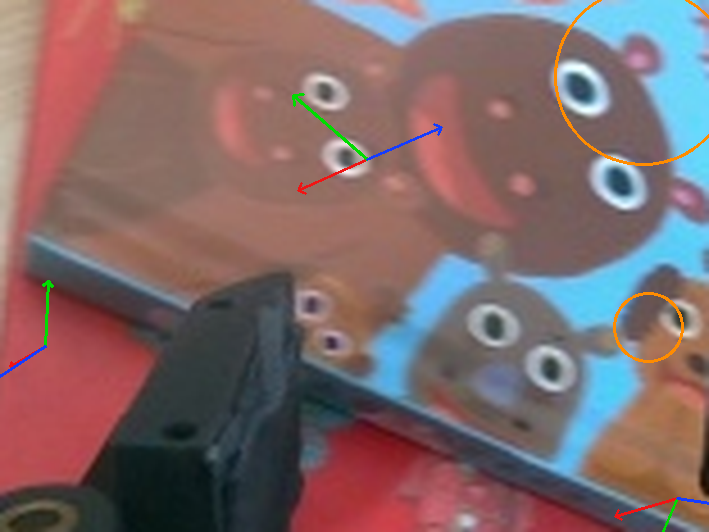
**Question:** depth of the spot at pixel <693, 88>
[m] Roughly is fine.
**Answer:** 0.16

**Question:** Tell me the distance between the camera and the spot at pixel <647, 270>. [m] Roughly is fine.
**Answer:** 0.14

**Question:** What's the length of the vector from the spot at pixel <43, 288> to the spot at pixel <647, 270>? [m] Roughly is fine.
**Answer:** 0.08

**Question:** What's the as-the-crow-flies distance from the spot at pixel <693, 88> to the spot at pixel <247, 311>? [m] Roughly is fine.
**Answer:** 0.10

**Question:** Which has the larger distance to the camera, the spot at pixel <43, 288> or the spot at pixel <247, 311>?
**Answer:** spot at pixel <43, 288>

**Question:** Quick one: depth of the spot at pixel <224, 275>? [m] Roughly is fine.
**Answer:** 0.11

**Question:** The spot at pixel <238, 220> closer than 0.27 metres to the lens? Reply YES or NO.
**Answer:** YES

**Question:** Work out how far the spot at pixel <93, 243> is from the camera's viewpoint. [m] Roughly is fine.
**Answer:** 0.12

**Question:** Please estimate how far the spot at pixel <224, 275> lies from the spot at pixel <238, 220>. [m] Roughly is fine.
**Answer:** 0.01

